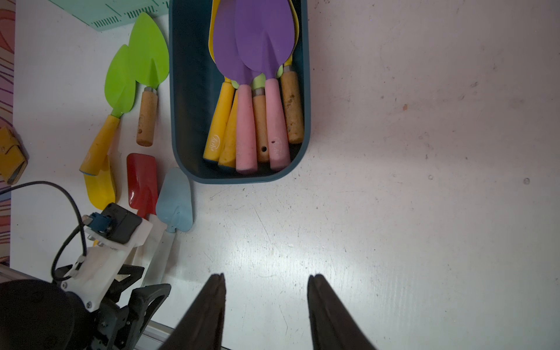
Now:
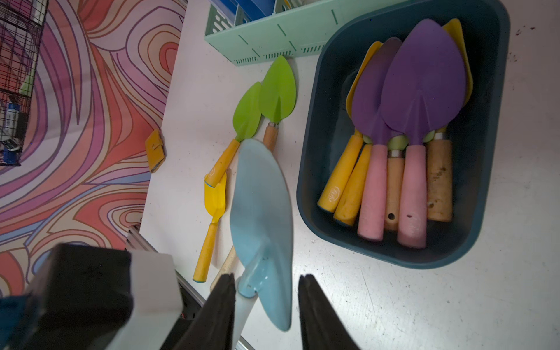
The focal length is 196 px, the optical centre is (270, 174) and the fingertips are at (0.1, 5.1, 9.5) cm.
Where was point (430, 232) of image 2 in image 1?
[292, 151]
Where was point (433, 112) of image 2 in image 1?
[277, 48]
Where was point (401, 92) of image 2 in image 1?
[250, 32]
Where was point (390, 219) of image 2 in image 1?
[263, 151]
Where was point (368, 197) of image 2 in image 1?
[239, 133]
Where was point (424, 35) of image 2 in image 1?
out of view
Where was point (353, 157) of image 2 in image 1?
[227, 104]
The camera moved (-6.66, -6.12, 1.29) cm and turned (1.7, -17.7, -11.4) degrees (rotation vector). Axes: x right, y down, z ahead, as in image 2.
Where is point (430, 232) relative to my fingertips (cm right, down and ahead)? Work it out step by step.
Match in image 1: (292, 151)
Lens distortion: small
With the camera's turn undone = (292, 151) rotated by (-1.7, 17.7, 11.4) degrees = (361, 167)
Parallax in x = 361 - 430 = -69 px
Pixels from centre = 361 - 270 = 91 px
Depth = (focal length × move right - pixels from centre × move ahead) / parallax = (196 × (-6.66) - 91 × 1.29) / (-69) = (-1305.36 - 117.39) / (-69) = -1422.75 / (-69) = 20.6 cm
Right of the camera ≈ 16.9 cm
Down from the camera ≈ 5.7 cm
Offset = (right, down, depth) - fingertips = (16.9, 5.7, 20.6) - (0.1, 5.1, 9.5) = (16.8, 0.6, 11.1) cm
If I closed now, would that point be between the fingertips? no
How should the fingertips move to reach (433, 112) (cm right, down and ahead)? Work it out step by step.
Match in image 1: (277, 48)
Lens distortion: small
With the camera's turn undone = (277, 48) rotated by (-1.7, 17.7, 11.4) degrees = (366, 57)
Parallax in x = 366 - 433 = -67 px
Pixels from centre = 366 - 270 = 96 px
Depth = (focal length × move right - pixels from centre × move ahead) / parallax = (196 × (-6.66) - 96 × 1.29) / (-67) = (-1305.36 - 123.84) / (-67) = -1429.2 / (-67) = 21.3 cm
Right of the camera ≈ 17.8 cm
Down from the camera ≈ -6.4 cm
Offset = (right, down, depth) - fingertips = (17.8, -6.4, 21.3) - (0.1, 5.1, 9.5) = (17.7, -11.5, 11.8) cm
If I closed now, would that point be between the fingertips? no
